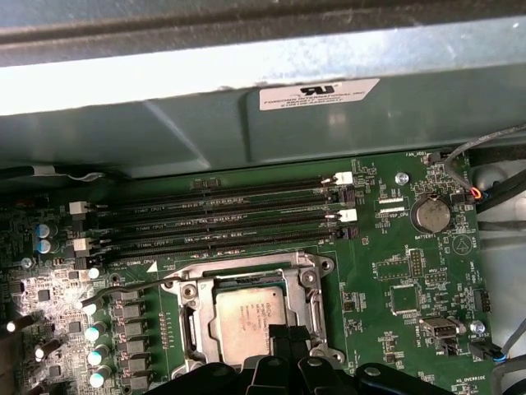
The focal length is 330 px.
What does the coin battery measure across? Roughly is fine. The coin battery is approximately 2 cm in width.
Depth of the cpu cover from the viewer? Roughly is fine. The cpu cover lies at roughly 19 cm from the camera.
